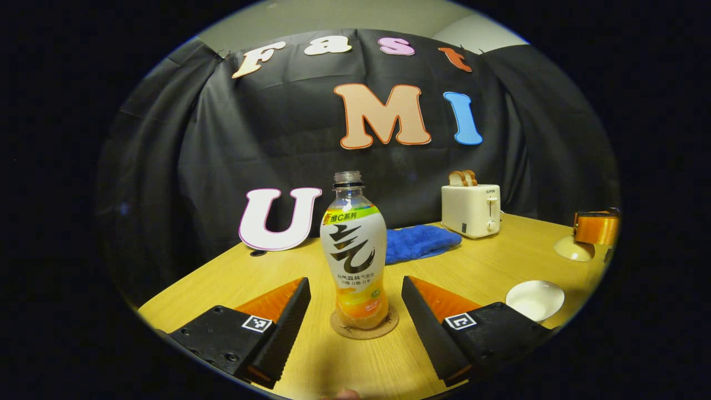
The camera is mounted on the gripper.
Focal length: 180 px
<question>I need to know: is the table located at (233, 275) over 19 cm from the camera?
(1) No (2) Yes</question>
<answer>2</answer>
<question>Given the spot at (277, 293) and the spot at (409, 156), return the one farther from the camera.
(1) the spot at (277, 293) (2) the spot at (409, 156)</question>
<answer>2</answer>
<question>Depth to the spot at (291, 156), please.
(1) 62.8 cm (2) 29.2 cm</question>
<answer>1</answer>
<question>If I'm looking through this camera, how far away is the spot at (292, 150)?
(1) 175.6 cm (2) 104.8 cm (3) 62.6 cm (4) 294.2 cm</question>
<answer>3</answer>
